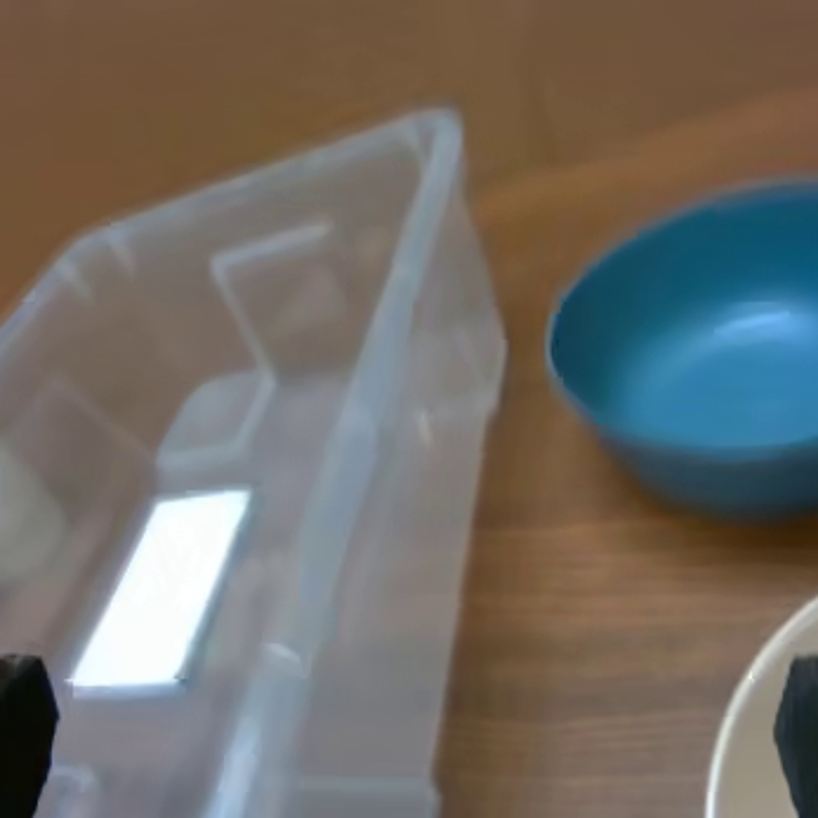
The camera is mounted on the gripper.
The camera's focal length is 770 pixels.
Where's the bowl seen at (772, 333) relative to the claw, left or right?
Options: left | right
right
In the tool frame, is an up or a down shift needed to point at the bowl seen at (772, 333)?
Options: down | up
down
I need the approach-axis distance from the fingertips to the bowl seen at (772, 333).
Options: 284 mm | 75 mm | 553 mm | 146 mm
284 mm
